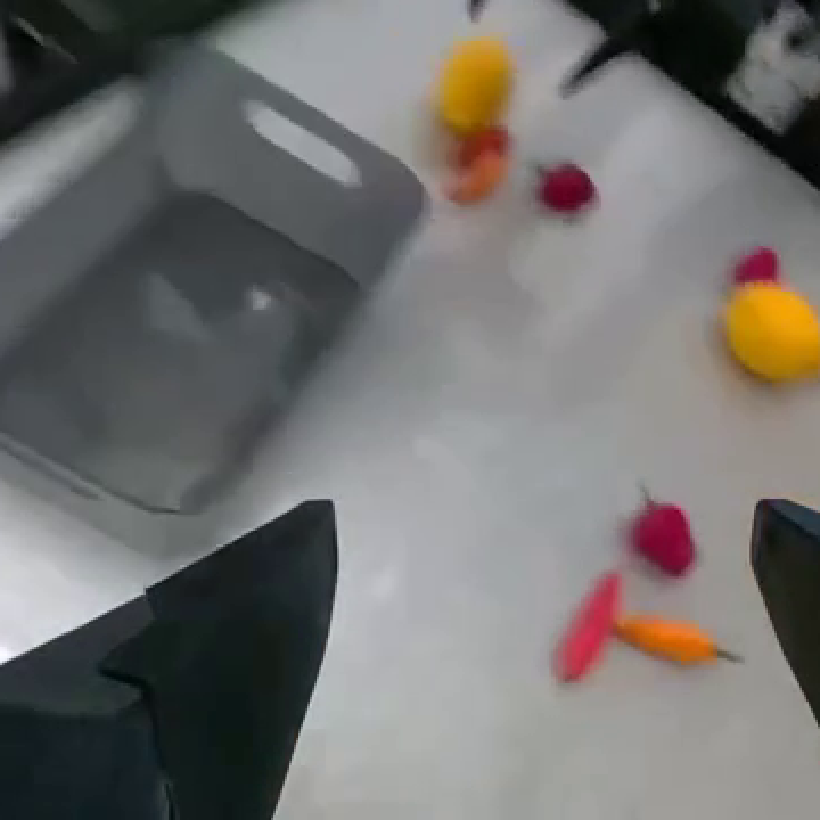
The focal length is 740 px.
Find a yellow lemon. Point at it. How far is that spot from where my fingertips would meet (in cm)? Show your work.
Where the fingertips would meet: at (546, 546), depth: about 11.0 cm
Yellow lemon: at (773, 322), depth: about 44.9 cm
Ahead = object depth - fingertip depth = 44.9 - 11.0 = 33.9 cm
Right of the fingertips: about 17.0 cm
Down from the fingertips: about -7.7 cm
Straight-line distance = sqrt(ahead^2 + right^2 + down^2) = sqrt(33.9^2 + 17.0^2 + (-7.7)^2) = 38.7 cm
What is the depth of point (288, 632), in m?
0.087
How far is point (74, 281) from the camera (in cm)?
34.4
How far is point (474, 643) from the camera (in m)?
0.334
